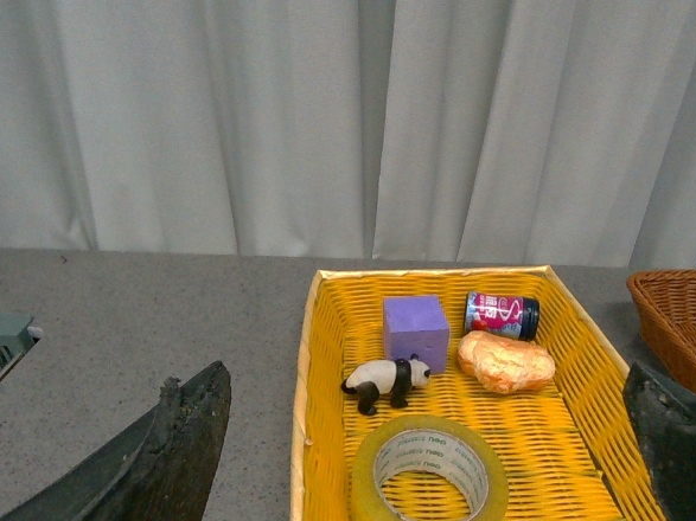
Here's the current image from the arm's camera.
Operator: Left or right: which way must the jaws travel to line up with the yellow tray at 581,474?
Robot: right
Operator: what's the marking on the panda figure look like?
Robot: It has a white body and head with black patches on its legs, shoulders and ears.
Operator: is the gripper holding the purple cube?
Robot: No, it isn't
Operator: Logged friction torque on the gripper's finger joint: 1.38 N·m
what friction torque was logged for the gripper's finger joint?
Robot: The logged friction torque is 1.38 N·m.
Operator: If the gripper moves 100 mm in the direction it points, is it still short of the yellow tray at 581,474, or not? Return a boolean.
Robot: true
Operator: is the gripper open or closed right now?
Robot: Open
